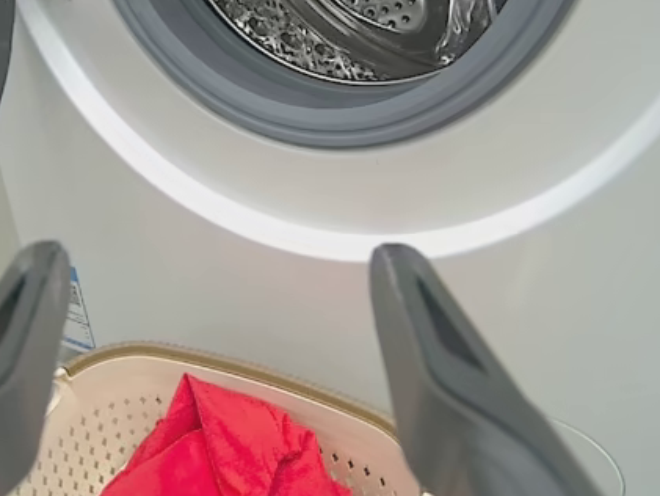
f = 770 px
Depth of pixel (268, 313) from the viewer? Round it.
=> Depth: 22 inches.
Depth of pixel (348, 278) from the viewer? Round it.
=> Depth: 20 inches.
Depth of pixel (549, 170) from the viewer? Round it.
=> Depth: 17 inches.
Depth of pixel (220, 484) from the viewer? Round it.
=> Depth: 18 inches.
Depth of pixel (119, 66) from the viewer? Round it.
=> Depth: 20 inches.
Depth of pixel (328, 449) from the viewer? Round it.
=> Depth: 20 inches.
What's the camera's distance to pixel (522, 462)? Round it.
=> That's 3 inches.
